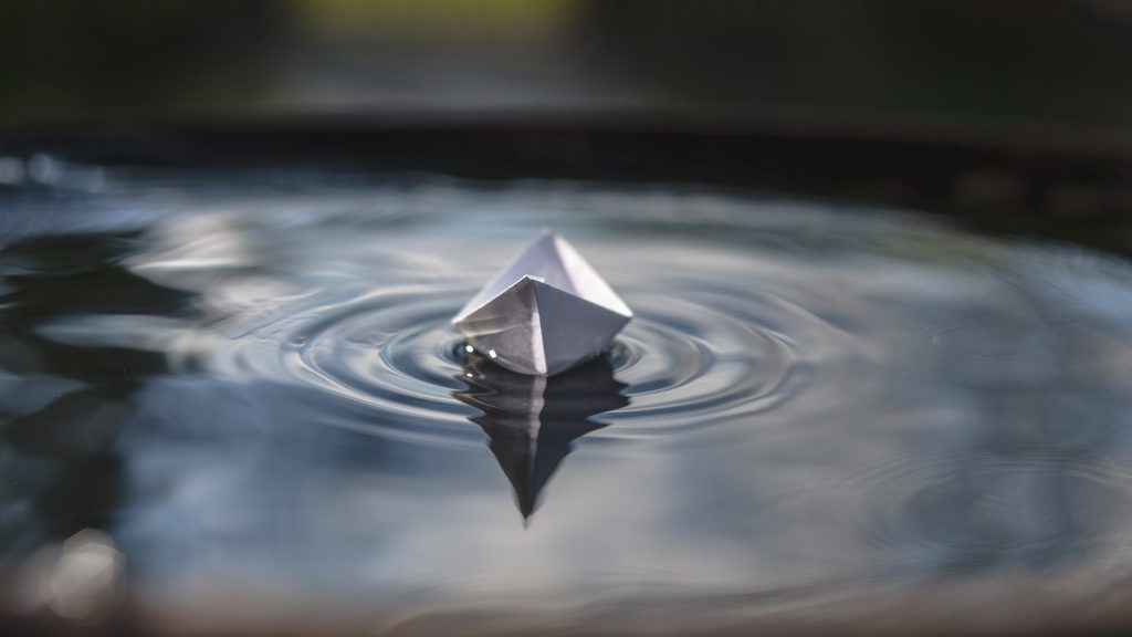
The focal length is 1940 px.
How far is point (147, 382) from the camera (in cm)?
60.8
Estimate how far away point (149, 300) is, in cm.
69.0
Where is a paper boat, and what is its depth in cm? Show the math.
Location: (545, 312)
Opposite edges: (461, 330), (617, 296)
Size in pixels = sqrt((617 - 461)^2 + (330 - 296)^2) = 160 px
Actual size: about 5.0 cm
Distance = focal length * actual size / size in pixels = 1940 * 5.0 / 160 = 60.6 cm
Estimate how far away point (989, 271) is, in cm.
75.2
